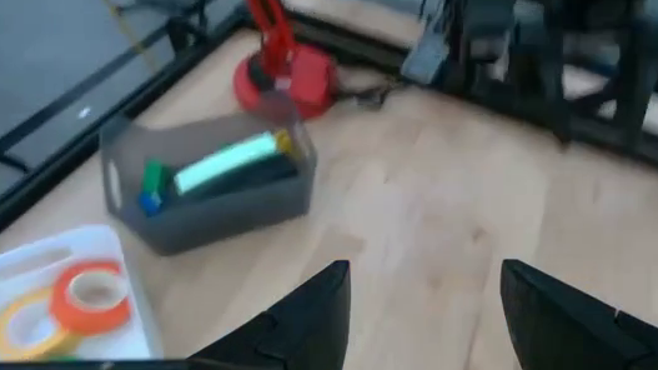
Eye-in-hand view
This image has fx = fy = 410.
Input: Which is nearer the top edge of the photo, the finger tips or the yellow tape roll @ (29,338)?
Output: the finger tips
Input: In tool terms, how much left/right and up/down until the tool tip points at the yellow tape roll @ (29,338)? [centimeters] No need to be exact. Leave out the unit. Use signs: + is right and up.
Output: [-31, -17]
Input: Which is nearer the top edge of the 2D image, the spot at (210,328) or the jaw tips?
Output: the jaw tips
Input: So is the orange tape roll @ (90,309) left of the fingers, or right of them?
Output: left
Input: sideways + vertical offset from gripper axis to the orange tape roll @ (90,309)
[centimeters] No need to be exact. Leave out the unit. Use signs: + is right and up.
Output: [-26, -14]
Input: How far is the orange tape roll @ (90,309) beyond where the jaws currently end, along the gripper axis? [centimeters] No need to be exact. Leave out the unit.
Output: 19
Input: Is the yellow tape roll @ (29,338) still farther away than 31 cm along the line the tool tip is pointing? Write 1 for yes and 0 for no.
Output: 0
